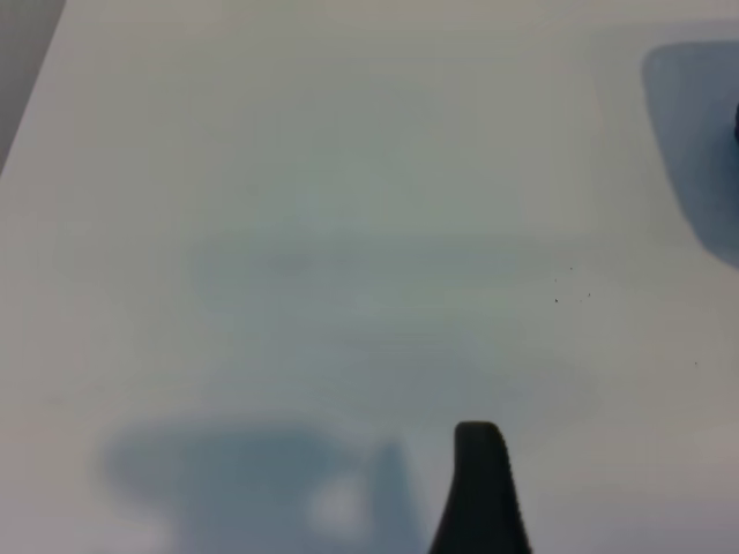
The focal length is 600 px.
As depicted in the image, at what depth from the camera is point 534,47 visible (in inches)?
23.22

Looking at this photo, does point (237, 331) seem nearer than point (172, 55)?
Yes

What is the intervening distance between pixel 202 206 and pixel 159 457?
8.02 inches

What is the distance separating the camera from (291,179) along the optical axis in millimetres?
509

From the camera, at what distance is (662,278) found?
452mm

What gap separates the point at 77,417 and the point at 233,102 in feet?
0.999

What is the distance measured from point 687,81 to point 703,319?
252mm

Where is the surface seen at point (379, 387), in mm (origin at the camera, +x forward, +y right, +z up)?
(411, 2, -86)

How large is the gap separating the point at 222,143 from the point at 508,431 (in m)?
0.341

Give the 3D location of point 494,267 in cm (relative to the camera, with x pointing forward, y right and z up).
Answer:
(45.9, 9.1, -0.4)

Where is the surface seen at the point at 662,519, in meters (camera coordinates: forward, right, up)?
(0.364, 0.173, -0.156)

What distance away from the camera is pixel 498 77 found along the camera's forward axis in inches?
22.39

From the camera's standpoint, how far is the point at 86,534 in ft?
1.200

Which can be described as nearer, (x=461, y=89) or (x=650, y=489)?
(x=650, y=489)

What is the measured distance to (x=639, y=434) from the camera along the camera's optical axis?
0.391 m

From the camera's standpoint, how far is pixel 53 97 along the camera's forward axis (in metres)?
0.565

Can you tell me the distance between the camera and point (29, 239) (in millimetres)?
482

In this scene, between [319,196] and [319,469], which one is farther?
[319,196]

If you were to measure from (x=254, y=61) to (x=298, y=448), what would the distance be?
380 millimetres

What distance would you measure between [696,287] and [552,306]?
0.110 m

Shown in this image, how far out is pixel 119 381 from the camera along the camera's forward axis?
16.43 inches
